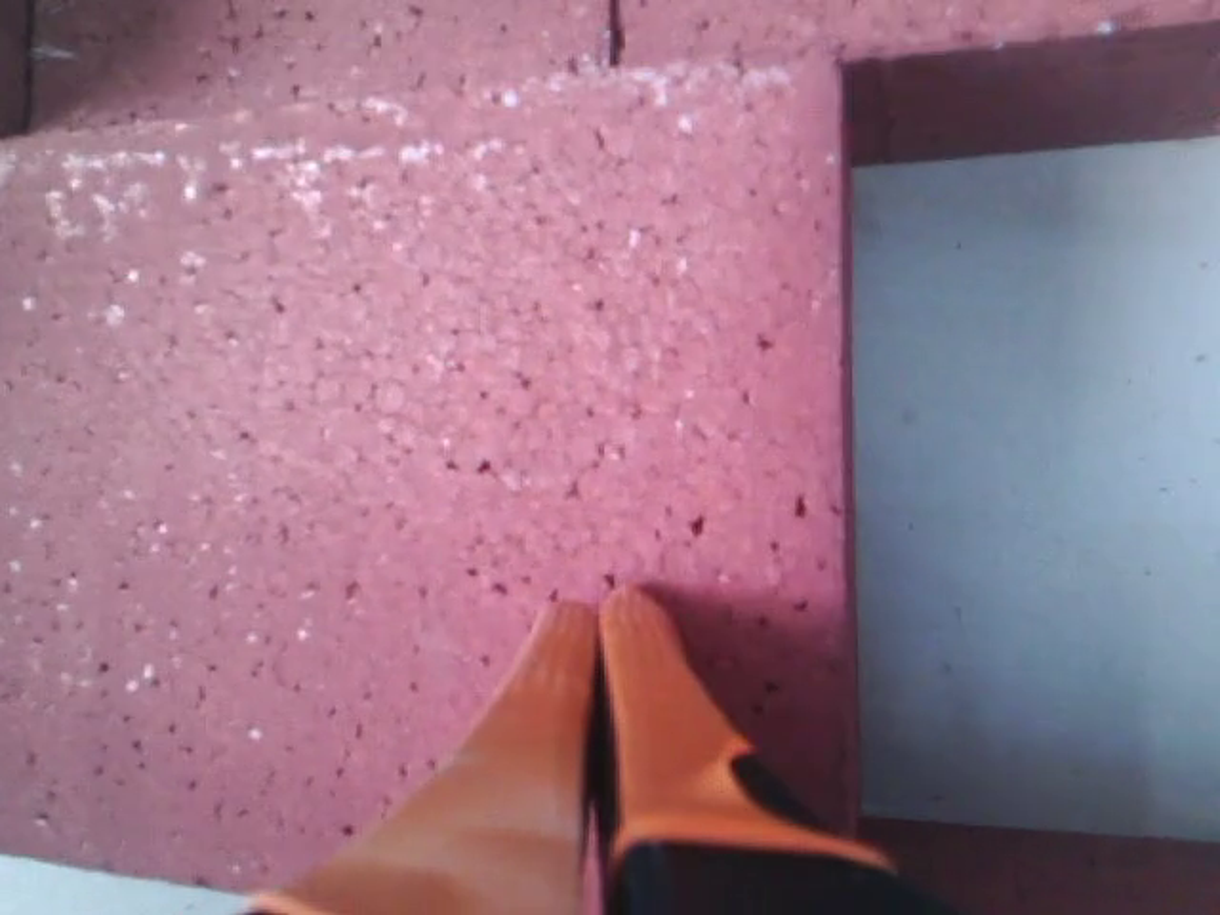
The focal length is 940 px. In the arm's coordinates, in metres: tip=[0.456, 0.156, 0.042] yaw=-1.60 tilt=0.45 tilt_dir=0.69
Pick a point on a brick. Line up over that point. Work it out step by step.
Brick: at (370, 376)
Spot straight below the gripper: (613, 655)
Error right in the picture: about -0.036 m
Error up in the picture: about 0.037 m
Picture right, in the arm's axes = (cos(yaw), sin(yaw)) = (cos(-1.60), sin(-1.60)) = (-0.029, -1.000)
Picture up, in the arm's axes = (-sin(yaw), cos(yaw)) = (1.000, -0.029)
Move = error right * picture right + error up * picture up = -0.036 * (-0.029, -1.000) + 0.037 * (1.000, -0.029) = (0.038, 0.035) m
New position = tip + move = (0.456, 0.156) + (0.038, 0.035) = (0.494, 0.191) m
Distance to move = sqrt(0.038^2 + 0.035^2) = 0.052 m
Lined up before the move (within 0.02 m)? 0.052 >= 0.02, so no
